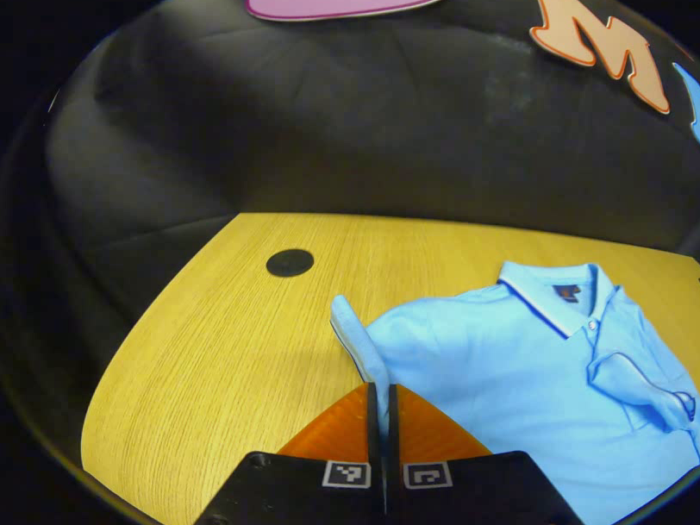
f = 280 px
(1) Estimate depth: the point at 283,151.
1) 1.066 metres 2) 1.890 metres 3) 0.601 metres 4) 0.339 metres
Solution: 4) 0.339 metres
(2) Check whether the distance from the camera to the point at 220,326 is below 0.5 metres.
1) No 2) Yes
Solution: 2) Yes
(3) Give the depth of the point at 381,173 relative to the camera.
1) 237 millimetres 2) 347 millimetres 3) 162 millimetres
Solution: 2) 347 millimetres
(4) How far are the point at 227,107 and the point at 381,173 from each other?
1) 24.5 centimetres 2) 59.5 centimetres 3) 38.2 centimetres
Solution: 1) 24.5 centimetres
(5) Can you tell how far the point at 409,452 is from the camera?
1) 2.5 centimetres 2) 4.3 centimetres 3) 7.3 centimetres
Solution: 3) 7.3 centimetres
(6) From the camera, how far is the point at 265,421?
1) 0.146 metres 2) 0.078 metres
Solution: 1) 0.146 metres
